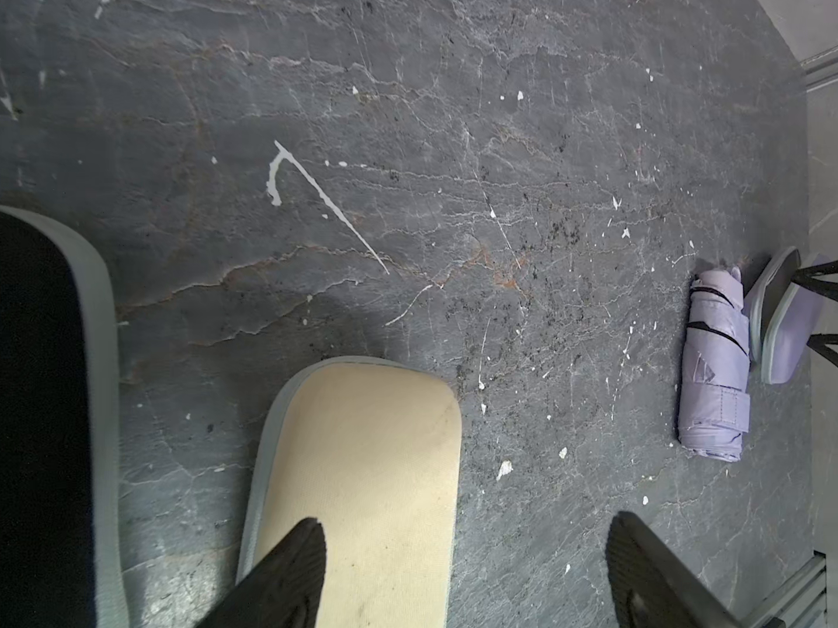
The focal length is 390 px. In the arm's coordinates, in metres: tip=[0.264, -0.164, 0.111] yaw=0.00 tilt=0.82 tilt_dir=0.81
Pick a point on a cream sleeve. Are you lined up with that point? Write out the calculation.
Cream sleeve: pixel (369, 446)
Where the gripper would land if lowered straight down: (377, 487)
Offset right in the image: about -0.003 m
Offset up in the image: about 0.013 m
Image right, in the arm's axes = (cos(yaw), sin(yaw)) = (cos(0.00), sin(0.00)) = (1.000, 0.000)
Image up, in the arm's axes = (-sin(yaw), cos(yaw)) = (0.000, 1.000)
Move = offset right * image right + offset up * image up = -0.003 * (1.000, 0.000) + 0.013 * (0.000, 1.000) = (-0.003, 0.013) m
New position = tip + move = (0.264, -0.164) + (-0.003, 0.013) = (0.261, -0.151) m
Length of the move = sqrt((-0.003)^2 + 0.013^2) = 0.013 m
Lined up (within 0.02 m)? 0.013 < 0.02, so yes
